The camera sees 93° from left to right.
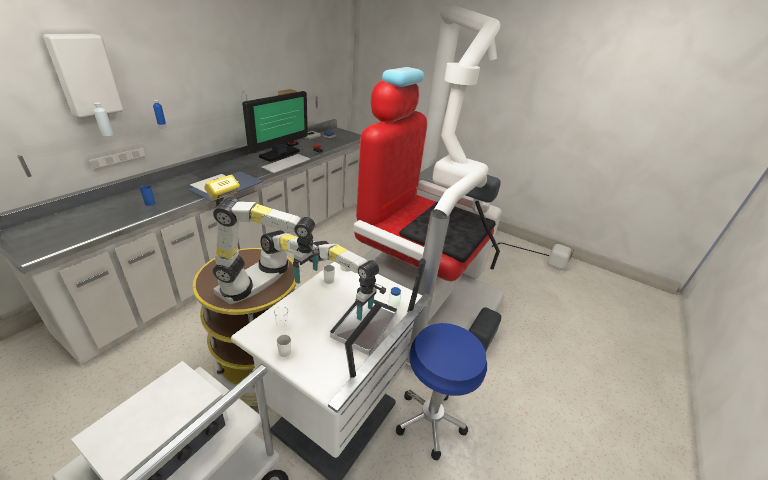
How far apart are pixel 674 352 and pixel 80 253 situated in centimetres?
459.0

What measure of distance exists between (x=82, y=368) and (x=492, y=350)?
119.00 inches

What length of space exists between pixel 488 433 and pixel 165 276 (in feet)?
8.57

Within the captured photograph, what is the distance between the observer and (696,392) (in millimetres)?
2753

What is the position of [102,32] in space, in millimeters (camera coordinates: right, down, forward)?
(-1960, -1445, 2538)

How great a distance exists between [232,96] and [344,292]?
2597 mm

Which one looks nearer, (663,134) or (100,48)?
(100,48)

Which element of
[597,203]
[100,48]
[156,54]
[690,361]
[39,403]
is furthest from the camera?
[597,203]

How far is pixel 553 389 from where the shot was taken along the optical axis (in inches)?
107.62

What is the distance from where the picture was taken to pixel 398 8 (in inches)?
166.64

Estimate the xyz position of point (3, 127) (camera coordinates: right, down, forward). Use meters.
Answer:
(-2.400, -0.709, 2.298)

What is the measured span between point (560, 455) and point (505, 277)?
1804 millimetres

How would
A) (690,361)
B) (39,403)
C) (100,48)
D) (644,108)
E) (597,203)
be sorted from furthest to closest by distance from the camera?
(597,203)
(644,108)
(690,361)
(100,48)
(39,403)

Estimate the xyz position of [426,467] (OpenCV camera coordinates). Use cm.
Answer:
(25.6, 137.0, 219.4)

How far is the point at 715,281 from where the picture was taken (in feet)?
10.61

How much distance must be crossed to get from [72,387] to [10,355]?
2.005 ft

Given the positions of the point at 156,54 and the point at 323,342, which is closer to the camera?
the point at 323,342

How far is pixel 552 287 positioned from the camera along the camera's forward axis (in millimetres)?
3762

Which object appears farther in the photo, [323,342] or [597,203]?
[597,203]

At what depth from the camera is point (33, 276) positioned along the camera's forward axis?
2.12 metres

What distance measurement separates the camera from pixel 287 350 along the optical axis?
162.6 cm

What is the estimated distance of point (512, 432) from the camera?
95.48 inches

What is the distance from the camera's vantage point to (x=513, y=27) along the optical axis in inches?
145.23
